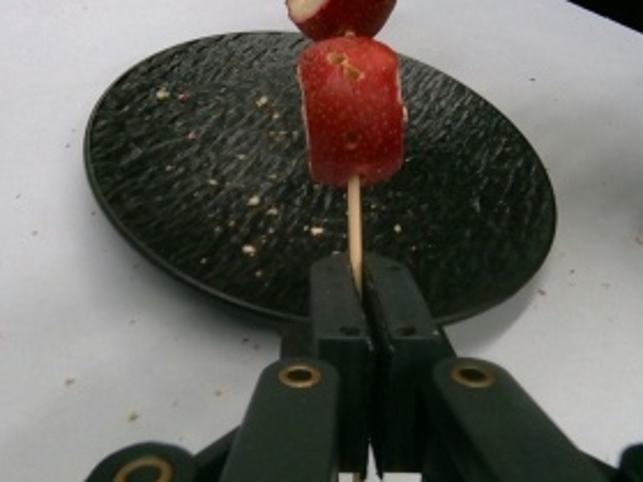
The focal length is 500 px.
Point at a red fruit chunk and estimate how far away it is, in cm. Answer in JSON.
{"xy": [353, 111], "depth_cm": 9.2}
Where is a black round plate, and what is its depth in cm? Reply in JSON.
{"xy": [210, 199], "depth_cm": 20.6}
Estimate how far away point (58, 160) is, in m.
0.225
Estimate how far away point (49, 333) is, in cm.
16.8
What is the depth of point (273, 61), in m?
0.280
